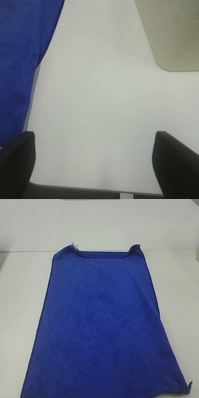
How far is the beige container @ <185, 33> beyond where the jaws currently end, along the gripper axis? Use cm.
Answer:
Roughly 26.1 cm.
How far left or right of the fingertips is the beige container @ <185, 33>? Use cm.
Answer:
16.0 cm to the right.
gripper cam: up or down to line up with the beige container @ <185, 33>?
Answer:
Up.
